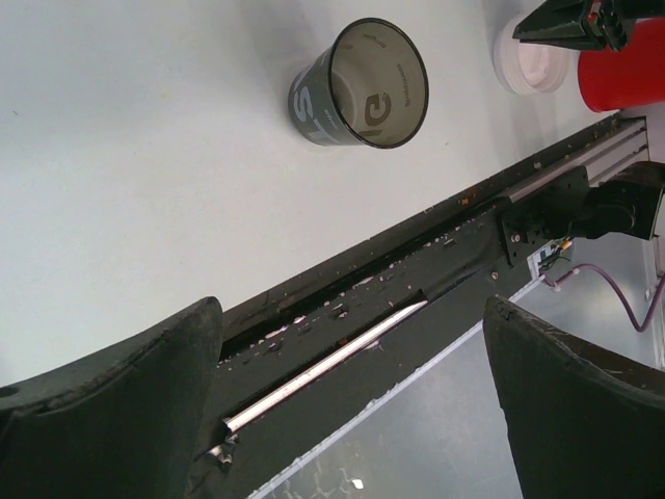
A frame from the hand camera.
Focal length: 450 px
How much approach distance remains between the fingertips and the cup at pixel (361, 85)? 269 millimetres
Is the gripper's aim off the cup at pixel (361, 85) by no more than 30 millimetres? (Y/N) N
